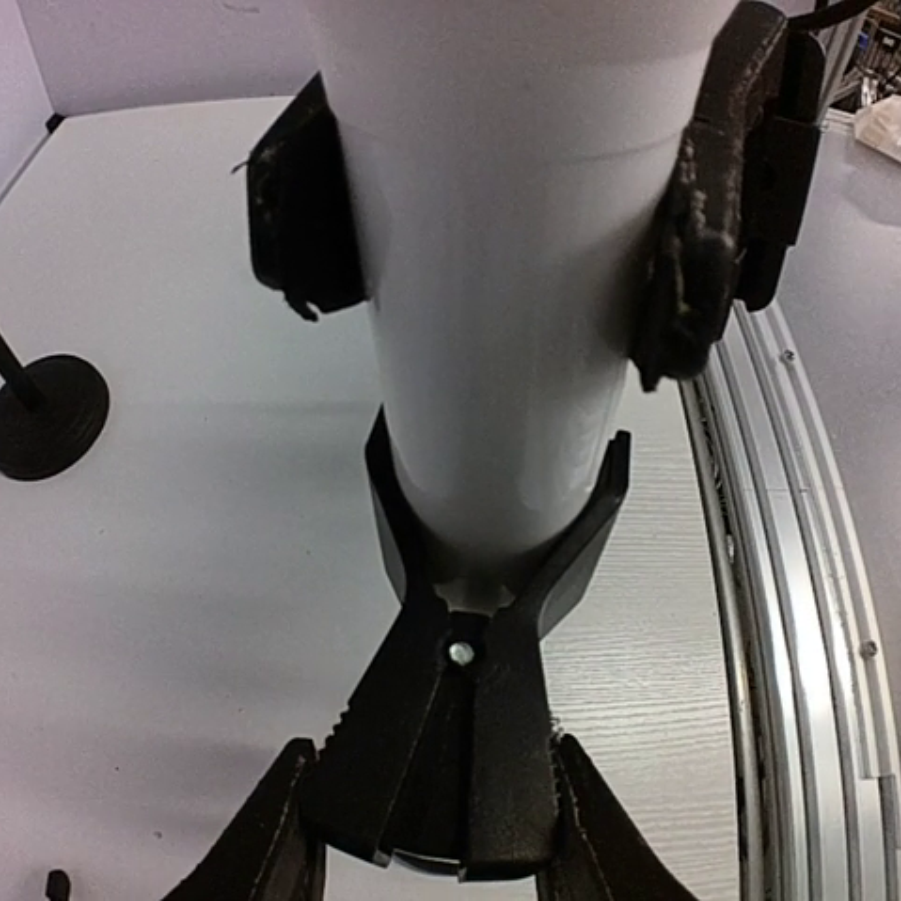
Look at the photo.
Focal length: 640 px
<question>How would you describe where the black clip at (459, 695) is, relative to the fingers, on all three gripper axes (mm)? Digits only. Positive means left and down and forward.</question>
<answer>(-4, -19, 0)</answer>
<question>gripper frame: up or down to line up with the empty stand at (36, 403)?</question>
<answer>down</answer>
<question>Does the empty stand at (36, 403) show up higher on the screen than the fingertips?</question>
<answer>yes</answer>
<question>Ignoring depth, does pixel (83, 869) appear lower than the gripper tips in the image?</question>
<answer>yes</answer>
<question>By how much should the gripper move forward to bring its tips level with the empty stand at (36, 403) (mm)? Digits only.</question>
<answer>328</answer>
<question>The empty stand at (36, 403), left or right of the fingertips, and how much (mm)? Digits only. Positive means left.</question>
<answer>298</answer>
